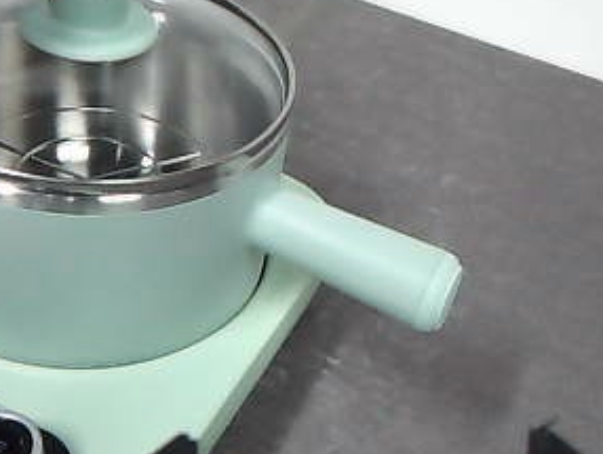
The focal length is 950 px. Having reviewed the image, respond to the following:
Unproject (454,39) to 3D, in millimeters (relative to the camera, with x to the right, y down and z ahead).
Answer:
(121, -148, 745)

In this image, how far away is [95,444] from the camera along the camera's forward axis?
349 millimetres

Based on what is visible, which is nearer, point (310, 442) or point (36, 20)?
point (36, 20)

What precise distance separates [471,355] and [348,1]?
38.1cm

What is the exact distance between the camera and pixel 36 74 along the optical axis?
0.398 meters

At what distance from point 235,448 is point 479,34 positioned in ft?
1.497

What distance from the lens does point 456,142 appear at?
0.634 m

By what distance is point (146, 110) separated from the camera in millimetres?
415

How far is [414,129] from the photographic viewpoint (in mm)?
637

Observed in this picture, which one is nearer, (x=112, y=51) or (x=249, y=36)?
(x=112, y=51)

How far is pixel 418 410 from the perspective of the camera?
17.83 inches

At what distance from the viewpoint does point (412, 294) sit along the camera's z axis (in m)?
0.347

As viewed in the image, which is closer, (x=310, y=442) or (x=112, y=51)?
(x=112, y=51)

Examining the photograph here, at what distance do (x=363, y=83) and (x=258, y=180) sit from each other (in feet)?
1.086

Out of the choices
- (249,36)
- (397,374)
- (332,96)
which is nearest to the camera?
(249,36)

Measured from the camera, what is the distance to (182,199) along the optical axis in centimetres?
33.4

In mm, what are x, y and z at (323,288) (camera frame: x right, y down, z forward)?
(12, 33, 508)

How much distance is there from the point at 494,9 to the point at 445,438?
1.362 feet

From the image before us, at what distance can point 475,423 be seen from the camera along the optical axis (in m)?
0.452

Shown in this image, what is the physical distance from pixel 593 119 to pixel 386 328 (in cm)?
28.8

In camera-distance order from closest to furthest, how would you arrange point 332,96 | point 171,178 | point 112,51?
point 171,178
point 112,51
point 332,96

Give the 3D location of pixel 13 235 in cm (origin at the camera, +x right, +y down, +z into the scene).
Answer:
(-9.8, 0.3, 33.1)

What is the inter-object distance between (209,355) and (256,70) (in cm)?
12.0
